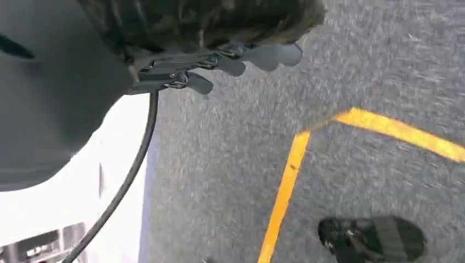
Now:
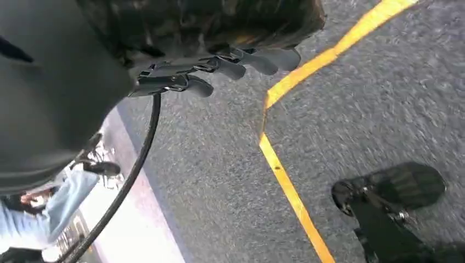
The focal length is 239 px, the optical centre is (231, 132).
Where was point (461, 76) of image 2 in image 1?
out of view
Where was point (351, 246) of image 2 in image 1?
out of view
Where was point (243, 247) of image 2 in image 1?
out of view
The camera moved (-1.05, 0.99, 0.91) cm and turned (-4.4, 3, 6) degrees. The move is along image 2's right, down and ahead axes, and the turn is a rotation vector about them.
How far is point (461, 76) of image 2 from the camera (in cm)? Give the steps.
Same point in image 1: out of view, so can't triangulate
Depth ~ 44.6 cm
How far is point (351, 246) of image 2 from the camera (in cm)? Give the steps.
Same point in image 1: out of view, so can't triangulate
Depth ~ 71.2 cm
